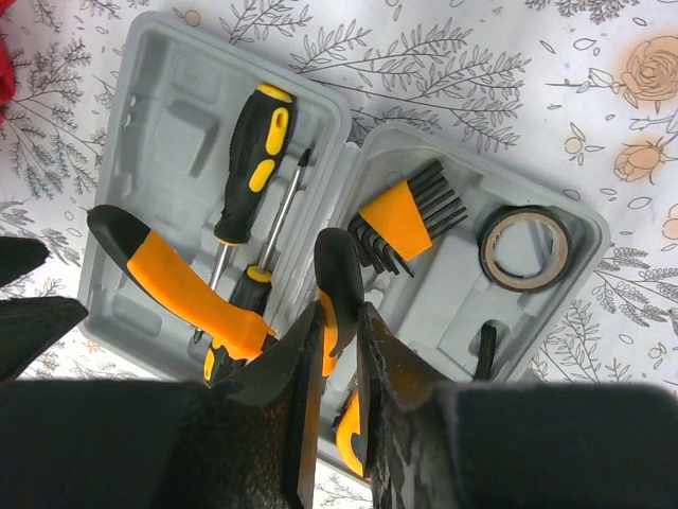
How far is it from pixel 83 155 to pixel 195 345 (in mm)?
138

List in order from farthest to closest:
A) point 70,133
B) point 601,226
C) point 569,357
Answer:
point 70,133, point 569,357, point 601,226

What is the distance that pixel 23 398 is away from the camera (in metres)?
0.034

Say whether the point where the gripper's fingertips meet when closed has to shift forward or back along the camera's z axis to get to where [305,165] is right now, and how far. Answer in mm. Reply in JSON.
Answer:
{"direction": "forward", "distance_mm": 62}

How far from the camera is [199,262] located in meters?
0.243

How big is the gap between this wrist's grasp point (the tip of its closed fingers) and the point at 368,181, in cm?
8.4

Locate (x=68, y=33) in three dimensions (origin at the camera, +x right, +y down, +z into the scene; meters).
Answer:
(-0.155, -0.127, 0.231)

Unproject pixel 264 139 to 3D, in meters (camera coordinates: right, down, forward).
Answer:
(-0.038, -0.058, 0.200)

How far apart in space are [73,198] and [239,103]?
132 millimetres

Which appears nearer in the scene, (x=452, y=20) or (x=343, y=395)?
(x=452, y=20)

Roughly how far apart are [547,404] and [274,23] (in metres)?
0.223

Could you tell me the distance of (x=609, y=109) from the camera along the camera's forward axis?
188mm

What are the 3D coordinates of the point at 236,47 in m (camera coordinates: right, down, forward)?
(-0.054, -0.107, 0.209)

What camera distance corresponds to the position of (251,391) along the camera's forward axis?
7.1 cm

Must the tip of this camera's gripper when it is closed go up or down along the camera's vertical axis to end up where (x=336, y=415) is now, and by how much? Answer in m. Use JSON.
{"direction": "down", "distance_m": 0.077}

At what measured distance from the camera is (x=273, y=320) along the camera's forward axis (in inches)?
9.32

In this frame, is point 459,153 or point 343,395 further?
point 343,395

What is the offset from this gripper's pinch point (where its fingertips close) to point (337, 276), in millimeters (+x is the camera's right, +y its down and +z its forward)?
(-1, -13, -11)

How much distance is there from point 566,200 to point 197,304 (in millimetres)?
166

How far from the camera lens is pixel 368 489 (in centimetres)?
28.4

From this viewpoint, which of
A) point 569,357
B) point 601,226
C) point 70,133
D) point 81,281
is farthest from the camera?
point 81,281

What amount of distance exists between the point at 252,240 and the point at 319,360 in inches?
5.46

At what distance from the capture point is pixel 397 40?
0.198 metres

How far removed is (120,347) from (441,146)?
234mm

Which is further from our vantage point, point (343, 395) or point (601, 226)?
point (343, 395)

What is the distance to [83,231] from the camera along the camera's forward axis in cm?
27.0

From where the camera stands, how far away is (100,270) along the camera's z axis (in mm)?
275
